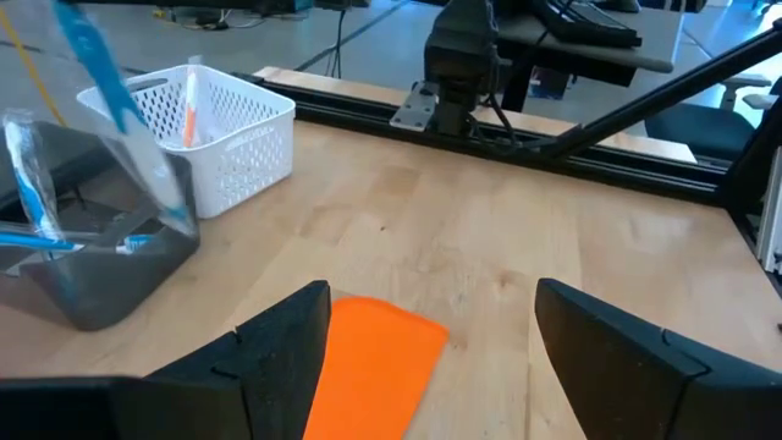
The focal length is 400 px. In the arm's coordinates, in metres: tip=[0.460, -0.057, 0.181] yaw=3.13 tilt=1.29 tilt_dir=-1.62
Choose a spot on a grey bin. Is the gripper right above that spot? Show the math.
Grey bin: pixel (99, 275)
Where the gripper would land: below the picture
Offset right in the picture ≈ -0.201 m
Offset up in the picture ≈ 0.121 m
Picture right, in the arm's axes = (cos(yaw), sin(yaw)) = (cos(3.13), sin(3.13)) = (-1.000, 0.012)
Picture up, in the arm's axes = (-sin(yaw), cos(yaw)) = (-0.012, -1.000)
Move = offset right * picture right + offset up * picture up = -0.201 * (-1.000, 0.012) + 0.121 * (-0.012, -1.000) = (0.200, -0.123) m
New position = tip + move = (0.460, -0.057) + (0.200, -0.123) = (0.660, -0.180) m
Length of the move = sqrt(0.200^2 + (-0.123)^2) = 0.235 m
Lined up (within 0.02 m)? 0.235 >= 0.02, so no
